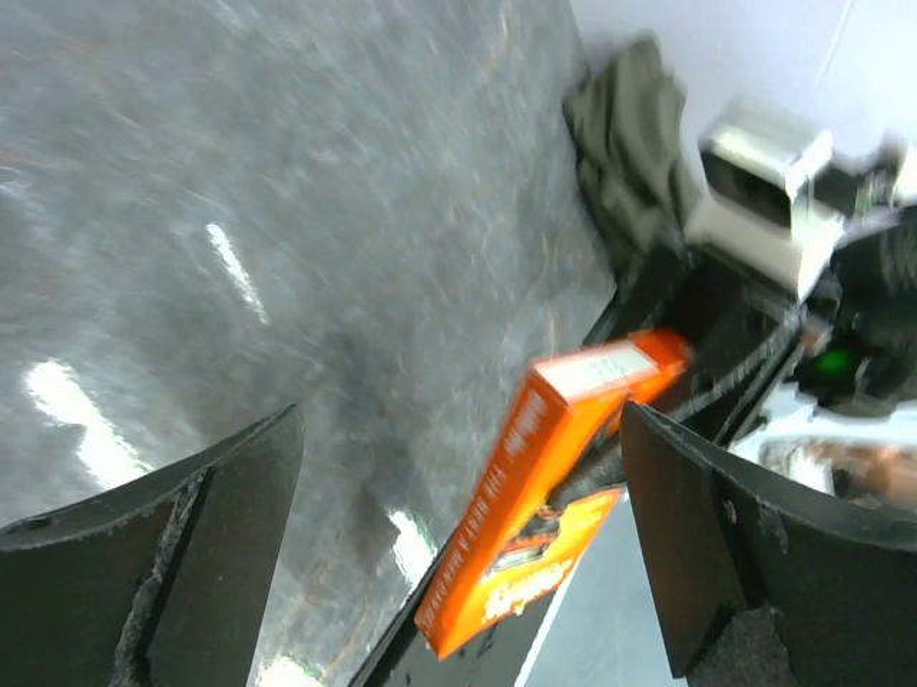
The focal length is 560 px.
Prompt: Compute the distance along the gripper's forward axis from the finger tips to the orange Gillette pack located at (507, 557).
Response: 1.0cm

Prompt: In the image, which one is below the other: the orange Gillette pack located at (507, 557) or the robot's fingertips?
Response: The orange Gillette pack located at (507, 557)

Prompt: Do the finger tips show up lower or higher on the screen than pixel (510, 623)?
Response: Higher

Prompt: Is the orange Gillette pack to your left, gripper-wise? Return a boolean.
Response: False

